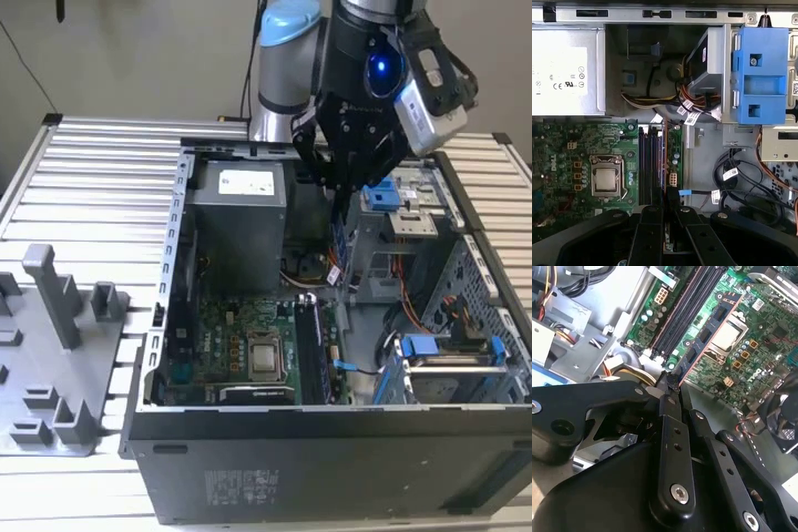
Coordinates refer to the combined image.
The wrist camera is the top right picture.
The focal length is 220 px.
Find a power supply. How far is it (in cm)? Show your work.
Pixel: (537, 72)
Edges: (546, 115), (546, 28)
Span in the image = 115 - 28 = 87 px
True span: about 7.7 cm
Depth = focal length * true span / span in the image = 220 * 7.7 / 87 = 19.5 cm
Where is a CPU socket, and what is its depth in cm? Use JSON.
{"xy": [607, 179], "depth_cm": 34.4}
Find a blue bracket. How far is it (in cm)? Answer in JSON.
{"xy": [760, 75], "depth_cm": 18.6}
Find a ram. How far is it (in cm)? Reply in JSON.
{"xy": [665, 155], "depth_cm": 33.7}
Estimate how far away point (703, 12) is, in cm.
18.5
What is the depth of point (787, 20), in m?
0.19
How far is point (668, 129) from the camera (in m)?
0.34
